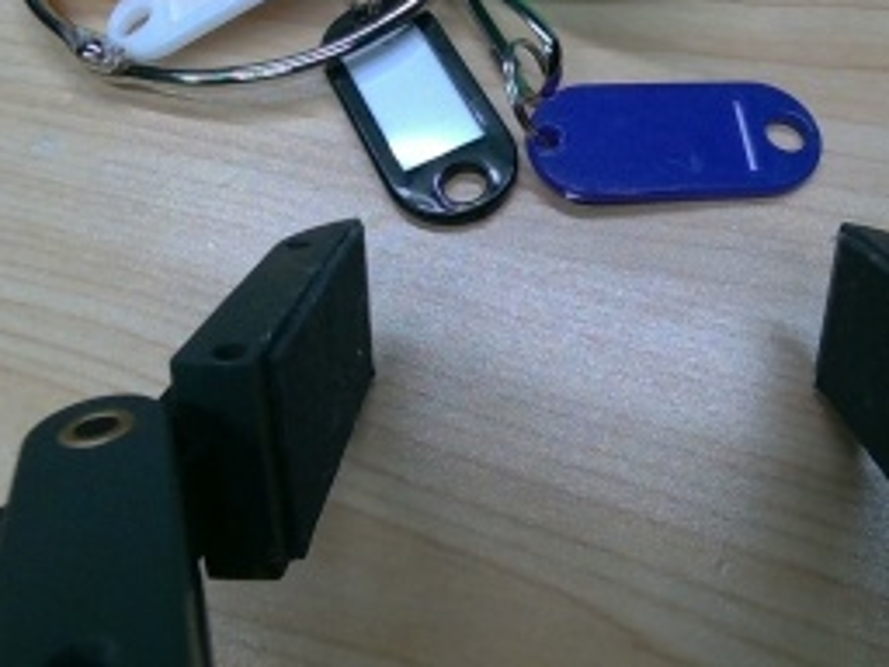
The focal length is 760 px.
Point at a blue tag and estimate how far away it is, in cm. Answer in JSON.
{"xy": [689, 140], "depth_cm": 12.3}
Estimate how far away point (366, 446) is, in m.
0.104
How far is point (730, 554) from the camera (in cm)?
9.8
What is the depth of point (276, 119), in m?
0.129
